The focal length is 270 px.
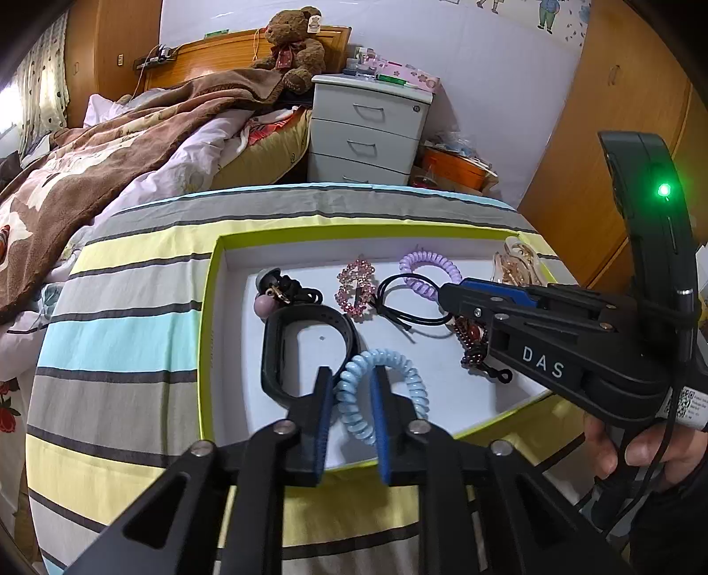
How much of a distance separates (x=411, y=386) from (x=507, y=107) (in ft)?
4.620

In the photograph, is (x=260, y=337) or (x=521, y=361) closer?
(x=521, y=361)

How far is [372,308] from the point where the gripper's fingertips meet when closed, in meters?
0.066

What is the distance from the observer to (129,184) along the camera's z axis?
1.129ft

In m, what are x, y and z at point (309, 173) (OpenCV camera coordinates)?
(-0.156, -0.512, 0.968)

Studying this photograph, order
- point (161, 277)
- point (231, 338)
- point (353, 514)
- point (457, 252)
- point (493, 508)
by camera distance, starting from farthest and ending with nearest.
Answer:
point (457, 252), point (161, 277), point (231, 338), point (353, 514), point (493, 508)

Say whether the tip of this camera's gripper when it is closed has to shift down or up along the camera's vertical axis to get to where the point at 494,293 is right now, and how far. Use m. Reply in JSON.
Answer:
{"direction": "up", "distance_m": 0.041}

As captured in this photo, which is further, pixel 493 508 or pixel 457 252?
pixel 457 252

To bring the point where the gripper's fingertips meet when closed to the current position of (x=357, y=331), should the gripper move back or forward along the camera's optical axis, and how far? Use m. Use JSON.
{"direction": "forward", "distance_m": 0.043}

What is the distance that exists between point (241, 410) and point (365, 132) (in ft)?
3.069

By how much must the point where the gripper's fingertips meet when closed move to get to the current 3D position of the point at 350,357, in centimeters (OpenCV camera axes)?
(0.1, -0.6, 1.6)

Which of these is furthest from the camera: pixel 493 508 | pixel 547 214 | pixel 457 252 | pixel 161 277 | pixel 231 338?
pixel 547 214

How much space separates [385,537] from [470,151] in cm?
138.4

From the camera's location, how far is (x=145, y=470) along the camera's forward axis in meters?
0.097

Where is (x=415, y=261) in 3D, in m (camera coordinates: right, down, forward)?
(0.054, -0.036, 0.218)

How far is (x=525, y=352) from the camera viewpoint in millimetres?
90

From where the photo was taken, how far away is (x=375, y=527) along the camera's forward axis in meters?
0.104

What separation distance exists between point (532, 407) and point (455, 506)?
0.519 ft

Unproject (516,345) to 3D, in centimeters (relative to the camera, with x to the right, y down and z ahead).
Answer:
(6.8, 1.7, 9.6)

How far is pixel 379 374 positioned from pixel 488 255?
0.658 feet

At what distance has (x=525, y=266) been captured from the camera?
19.1cm

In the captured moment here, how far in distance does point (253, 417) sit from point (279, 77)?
1.150m

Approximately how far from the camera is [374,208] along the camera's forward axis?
27.2 cm

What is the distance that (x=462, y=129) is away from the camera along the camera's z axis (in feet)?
3.392

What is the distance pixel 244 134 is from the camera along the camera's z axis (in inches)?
25.21

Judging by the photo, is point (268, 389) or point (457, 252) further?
point (457, 252)

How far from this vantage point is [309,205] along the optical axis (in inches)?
10.15
